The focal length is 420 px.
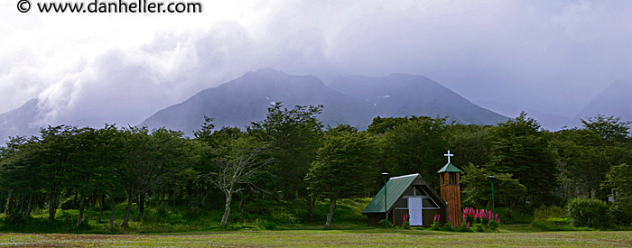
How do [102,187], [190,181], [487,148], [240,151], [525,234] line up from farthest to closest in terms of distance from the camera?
[487,148], [190,181], [240,151], [102,187], [525,234]

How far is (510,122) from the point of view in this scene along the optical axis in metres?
47.0

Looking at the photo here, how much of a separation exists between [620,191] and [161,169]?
3727 centimetres

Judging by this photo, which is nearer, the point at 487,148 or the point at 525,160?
the point at 525,160

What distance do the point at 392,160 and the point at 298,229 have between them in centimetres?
2133

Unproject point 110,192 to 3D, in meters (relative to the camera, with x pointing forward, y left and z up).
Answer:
(30.39, 14.94, -4.99)

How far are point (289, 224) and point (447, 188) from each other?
1424 centimetres

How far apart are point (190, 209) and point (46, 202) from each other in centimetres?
1767

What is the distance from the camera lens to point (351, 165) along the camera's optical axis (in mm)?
34688

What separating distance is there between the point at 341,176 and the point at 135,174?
1607 cm

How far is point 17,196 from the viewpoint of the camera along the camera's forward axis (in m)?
34.0

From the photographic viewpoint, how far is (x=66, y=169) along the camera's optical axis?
30125 mm

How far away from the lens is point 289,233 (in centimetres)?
2522

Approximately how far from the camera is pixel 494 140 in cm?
4903

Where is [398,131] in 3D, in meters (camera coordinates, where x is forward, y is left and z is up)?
(52.41, -10.36, -0.91)

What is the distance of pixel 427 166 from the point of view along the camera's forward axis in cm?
5034

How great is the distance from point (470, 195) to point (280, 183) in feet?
62.6

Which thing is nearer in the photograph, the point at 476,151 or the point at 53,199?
the point at 53,199

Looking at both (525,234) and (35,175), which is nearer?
(525,234)

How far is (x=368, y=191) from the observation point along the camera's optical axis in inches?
2089

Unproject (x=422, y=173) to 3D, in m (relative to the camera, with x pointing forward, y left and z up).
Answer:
(50.09, -12.82, -5.95)

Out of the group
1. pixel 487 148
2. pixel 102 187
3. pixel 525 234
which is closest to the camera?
pixel 525 234

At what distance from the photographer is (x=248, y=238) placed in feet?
64.6
